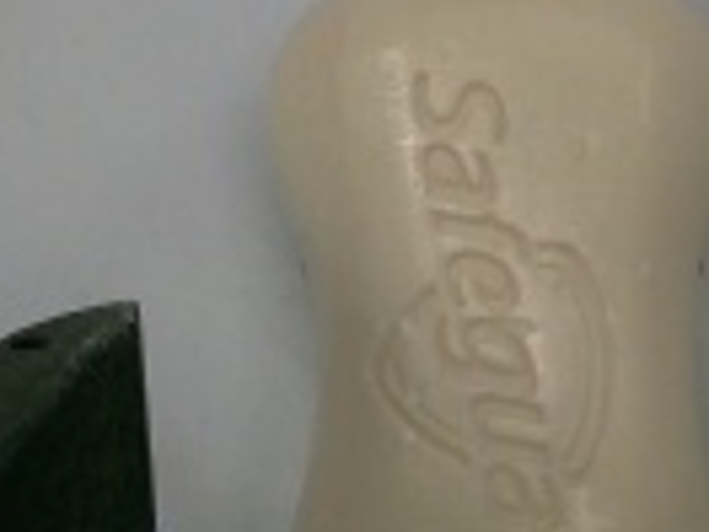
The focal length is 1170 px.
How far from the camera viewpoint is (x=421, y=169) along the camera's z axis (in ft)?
0.373

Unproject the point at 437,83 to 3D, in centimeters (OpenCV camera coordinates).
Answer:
(0.8, -1.8, 11.5)

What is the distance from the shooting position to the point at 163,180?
0.149 m

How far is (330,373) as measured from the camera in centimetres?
11.6

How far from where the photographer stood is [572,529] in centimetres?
10.4

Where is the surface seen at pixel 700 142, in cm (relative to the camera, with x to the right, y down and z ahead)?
(3.6, -1.3, 11.7)

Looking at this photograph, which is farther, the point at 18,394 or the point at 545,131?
the point at 545,131

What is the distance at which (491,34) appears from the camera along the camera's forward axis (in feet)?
0.382

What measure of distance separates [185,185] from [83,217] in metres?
0.013

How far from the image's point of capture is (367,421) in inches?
4.34

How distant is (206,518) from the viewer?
0.139 meters

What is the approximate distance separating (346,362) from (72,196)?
0.053 m

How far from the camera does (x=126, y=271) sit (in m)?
0.147

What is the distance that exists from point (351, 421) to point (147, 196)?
5.1 centimetres

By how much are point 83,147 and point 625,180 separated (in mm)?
72

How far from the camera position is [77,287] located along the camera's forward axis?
147 mm

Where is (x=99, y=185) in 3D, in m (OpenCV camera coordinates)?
(-0.031, -0.010, 0.150)

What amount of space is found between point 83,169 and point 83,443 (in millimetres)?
70

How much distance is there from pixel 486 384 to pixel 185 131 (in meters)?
0.061
